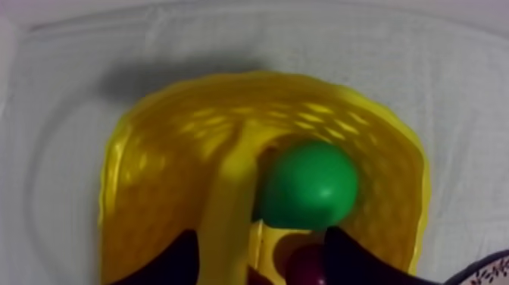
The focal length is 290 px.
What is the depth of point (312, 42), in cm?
27.9
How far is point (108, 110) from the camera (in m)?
0.291
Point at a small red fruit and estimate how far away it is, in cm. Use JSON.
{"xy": [307, 267], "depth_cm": 21.8}
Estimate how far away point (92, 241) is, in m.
0.284
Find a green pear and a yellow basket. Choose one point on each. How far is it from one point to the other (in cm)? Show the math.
Green pear: pixel (310, 186), depth ≈ 20.4 cm
Yellow basket: pixel (151, 167), depth ≈ 20.4 cm
Gap in the image plane ≈ 11.5 cm
Depth gap = 20.4 − 20.4 = 0.0 cm
Straight-line distance = √(gap in the image plane² + depth gap²) = √(11.5² + 0.0²) = 11.5 cm
